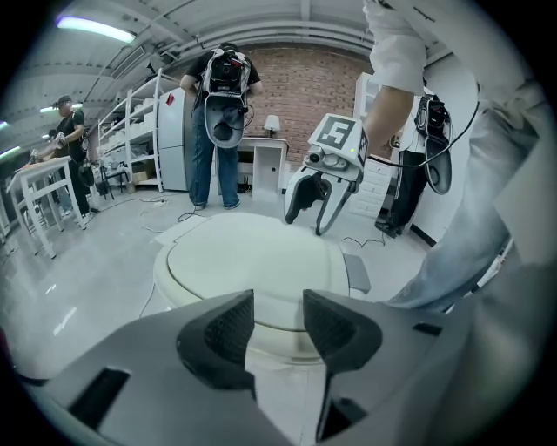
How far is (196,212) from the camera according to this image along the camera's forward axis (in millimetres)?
1198

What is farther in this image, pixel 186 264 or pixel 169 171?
pixel 169 171

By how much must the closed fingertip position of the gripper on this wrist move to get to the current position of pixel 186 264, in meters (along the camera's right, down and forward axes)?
(-0.104, -0.012, 0.011)

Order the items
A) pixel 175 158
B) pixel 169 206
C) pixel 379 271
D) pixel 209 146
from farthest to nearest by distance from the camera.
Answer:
pixel 175 158 > pixel 169 206 > pixel 209 146 > pixel 379 271

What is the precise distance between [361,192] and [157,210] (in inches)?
90.23

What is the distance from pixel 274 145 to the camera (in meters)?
1.34

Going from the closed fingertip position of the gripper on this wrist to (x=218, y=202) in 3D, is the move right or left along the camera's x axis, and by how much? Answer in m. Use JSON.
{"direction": "left", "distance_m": 0.703}

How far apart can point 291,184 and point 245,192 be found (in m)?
1.88

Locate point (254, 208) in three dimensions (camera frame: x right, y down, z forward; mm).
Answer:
(-252, -188, 1454)

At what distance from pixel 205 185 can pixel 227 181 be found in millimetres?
225

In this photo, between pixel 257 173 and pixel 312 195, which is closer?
pixel 312 195

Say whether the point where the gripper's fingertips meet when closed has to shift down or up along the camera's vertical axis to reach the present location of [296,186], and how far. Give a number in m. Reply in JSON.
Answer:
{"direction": "up", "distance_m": 0.126}

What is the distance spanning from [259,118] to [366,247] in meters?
2.19

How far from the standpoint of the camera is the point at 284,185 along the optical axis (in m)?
2.05

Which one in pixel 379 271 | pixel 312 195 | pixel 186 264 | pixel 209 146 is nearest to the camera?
pixel 186 264

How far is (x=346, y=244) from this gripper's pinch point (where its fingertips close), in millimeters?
1024

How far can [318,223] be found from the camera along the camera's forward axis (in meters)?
0.19

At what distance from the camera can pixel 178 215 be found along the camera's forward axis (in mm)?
1098

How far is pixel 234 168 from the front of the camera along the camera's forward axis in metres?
1.25

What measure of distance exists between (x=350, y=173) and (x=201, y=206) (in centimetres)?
140.8

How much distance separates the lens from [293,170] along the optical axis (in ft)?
6.47

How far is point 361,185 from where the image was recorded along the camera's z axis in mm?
1297

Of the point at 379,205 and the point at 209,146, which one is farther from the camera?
the point at 379,205

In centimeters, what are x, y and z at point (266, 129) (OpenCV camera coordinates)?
(-14.2, -132.8, 157.7)

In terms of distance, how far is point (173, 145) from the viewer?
139.3 cm

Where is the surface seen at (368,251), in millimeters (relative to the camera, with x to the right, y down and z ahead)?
(726, 206, 911)

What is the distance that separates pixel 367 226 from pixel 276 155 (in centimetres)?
149.7
